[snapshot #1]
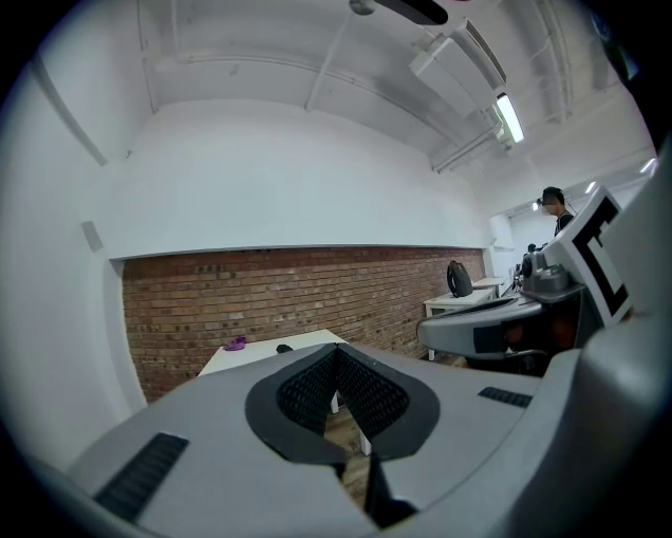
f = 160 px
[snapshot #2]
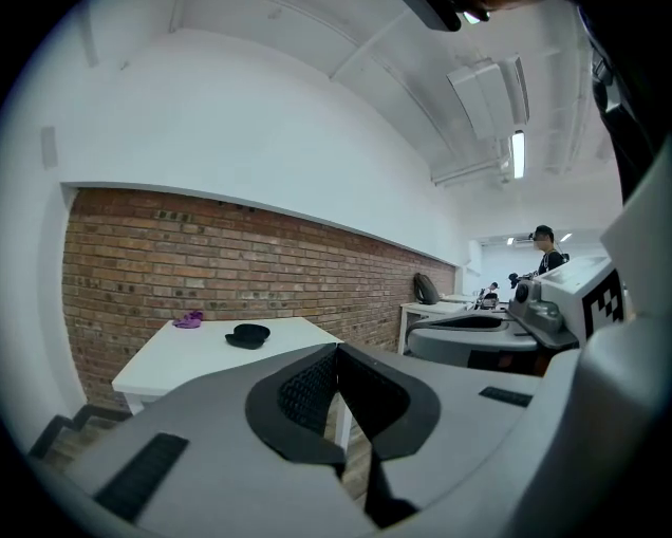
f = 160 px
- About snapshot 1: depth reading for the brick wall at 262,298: 1.11 metres
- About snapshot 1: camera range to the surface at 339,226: 1.30 metres
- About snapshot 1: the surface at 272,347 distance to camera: 0.93 metres
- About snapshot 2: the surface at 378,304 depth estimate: 1.57 metres
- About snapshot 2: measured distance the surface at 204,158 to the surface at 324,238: 0.93 metres
